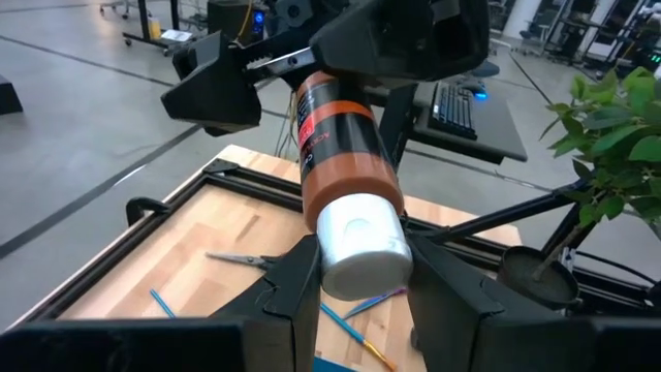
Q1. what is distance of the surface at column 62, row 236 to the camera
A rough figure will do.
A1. around 162 cm

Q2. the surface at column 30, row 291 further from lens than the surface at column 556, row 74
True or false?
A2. false

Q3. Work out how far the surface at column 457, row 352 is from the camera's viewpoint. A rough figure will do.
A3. around 7 cm

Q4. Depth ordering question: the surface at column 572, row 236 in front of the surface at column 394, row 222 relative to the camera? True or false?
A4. false

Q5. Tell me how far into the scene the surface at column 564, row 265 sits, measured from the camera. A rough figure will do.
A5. around 58 cm

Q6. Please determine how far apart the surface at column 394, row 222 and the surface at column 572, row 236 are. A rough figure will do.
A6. around 53 cm

